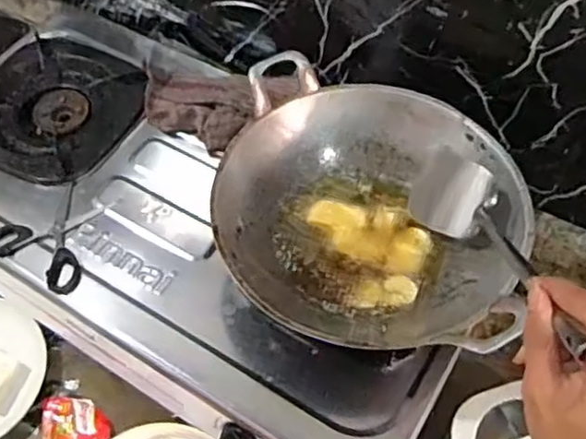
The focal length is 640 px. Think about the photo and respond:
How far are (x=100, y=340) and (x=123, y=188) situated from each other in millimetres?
179

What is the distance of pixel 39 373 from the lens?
70.1 cm

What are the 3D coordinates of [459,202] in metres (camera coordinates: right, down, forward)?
(0.161, -0.016, 0.663)

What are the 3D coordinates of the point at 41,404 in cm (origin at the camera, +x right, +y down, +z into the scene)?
(-28.4, 20.8, 68.8)

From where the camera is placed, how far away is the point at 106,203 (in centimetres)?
71.7

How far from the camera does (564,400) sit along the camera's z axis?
1.231 feet

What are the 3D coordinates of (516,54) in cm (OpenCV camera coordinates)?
(21.2, -15.8, 65.8)

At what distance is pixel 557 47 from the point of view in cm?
63.2

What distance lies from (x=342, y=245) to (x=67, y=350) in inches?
13.81

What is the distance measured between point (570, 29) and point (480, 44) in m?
0.08

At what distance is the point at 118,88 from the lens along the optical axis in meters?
0.81

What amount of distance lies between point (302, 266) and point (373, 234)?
8.0 cm

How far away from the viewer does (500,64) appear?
67.4 centimetres

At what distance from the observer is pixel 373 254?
65.1 cm

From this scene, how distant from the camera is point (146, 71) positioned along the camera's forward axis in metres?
0.81

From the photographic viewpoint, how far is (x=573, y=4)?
0.59 metres
